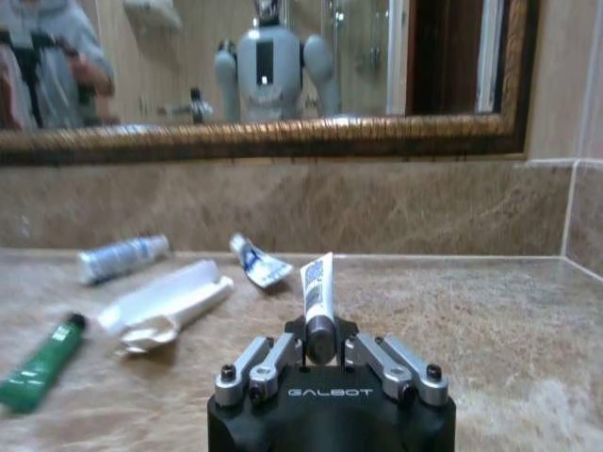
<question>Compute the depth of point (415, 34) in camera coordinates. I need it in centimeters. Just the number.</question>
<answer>129.2</answer>
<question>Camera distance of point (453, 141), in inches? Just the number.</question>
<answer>19.5</answer>
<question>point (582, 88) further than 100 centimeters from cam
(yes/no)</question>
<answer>no</answer>
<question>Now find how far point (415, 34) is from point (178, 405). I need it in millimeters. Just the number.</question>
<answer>1399</answer>
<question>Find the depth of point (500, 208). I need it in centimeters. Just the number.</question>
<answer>50.9</answer>
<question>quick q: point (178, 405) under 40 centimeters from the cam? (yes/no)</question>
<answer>yes</answer>
